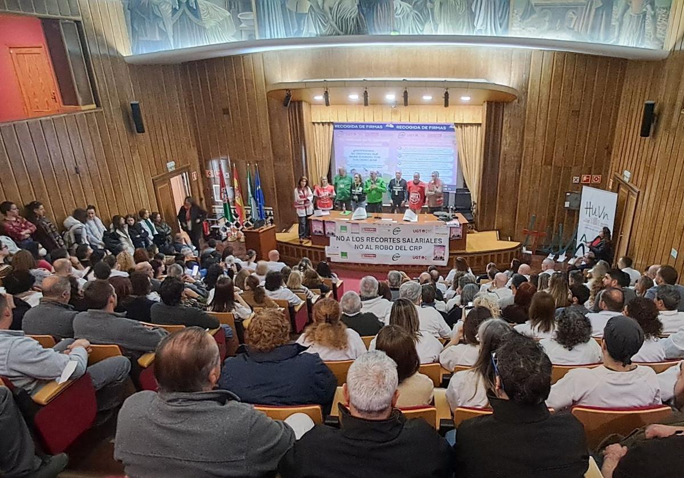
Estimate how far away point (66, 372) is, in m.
2.410
